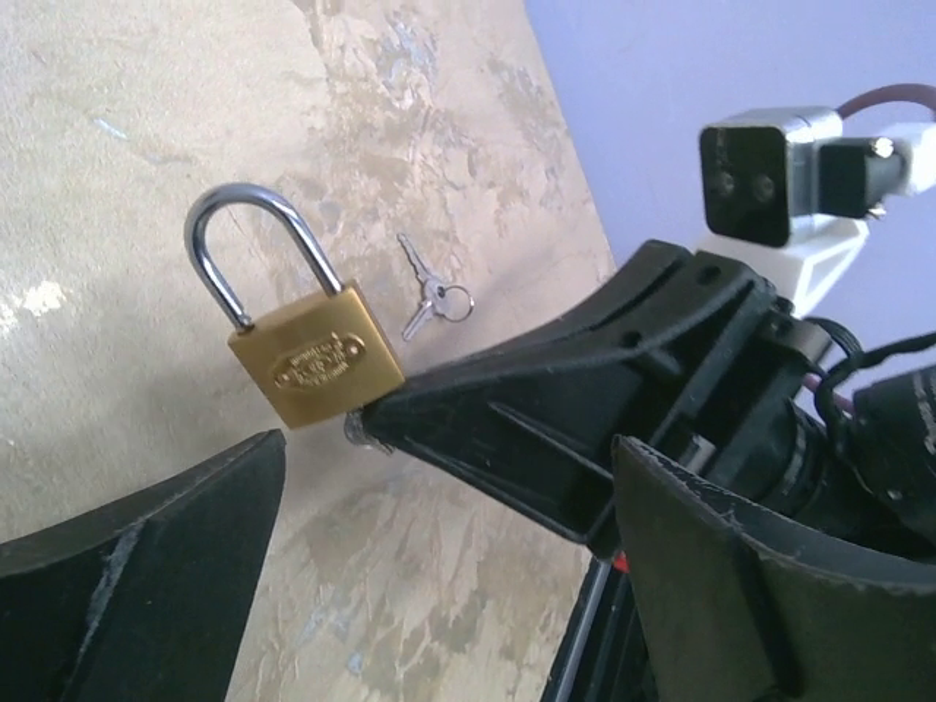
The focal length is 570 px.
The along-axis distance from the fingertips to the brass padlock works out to 17 mm.
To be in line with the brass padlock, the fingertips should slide 33 mm left.
